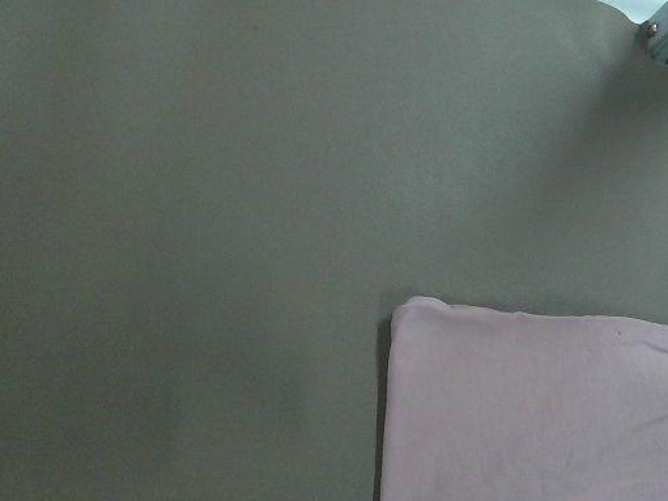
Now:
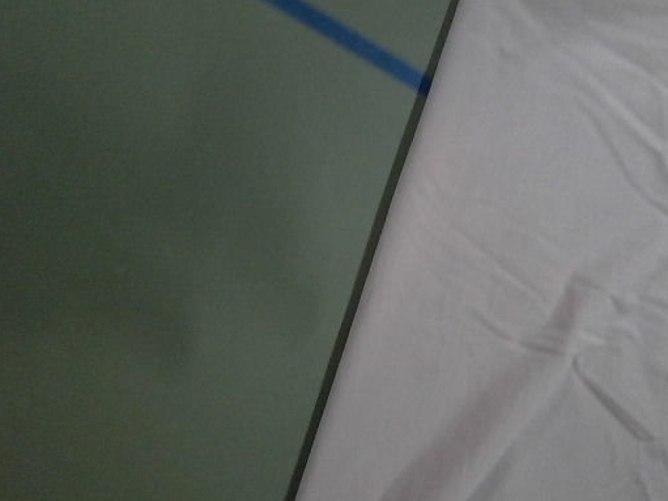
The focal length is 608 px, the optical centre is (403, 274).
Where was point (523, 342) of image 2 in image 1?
out of view
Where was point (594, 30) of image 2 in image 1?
out of view
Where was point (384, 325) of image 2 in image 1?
out of view
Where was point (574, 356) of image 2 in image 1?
out of view
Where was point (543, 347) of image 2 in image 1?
out of view
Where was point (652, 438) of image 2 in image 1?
out of view
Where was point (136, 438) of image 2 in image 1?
out of view
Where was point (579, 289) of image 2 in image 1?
out of view
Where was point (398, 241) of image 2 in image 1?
out of view
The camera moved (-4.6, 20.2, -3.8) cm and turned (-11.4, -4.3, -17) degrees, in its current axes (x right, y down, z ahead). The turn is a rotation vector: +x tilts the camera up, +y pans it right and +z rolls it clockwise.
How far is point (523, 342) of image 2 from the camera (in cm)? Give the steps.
Match in image 1: out of view, so can't triangulate
Depth by eye ≈ 28.7 cm
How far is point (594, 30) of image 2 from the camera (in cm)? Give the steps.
Match in image 1: out of view, so can't triangulate
Depth by eye ≈ 31.7 cm
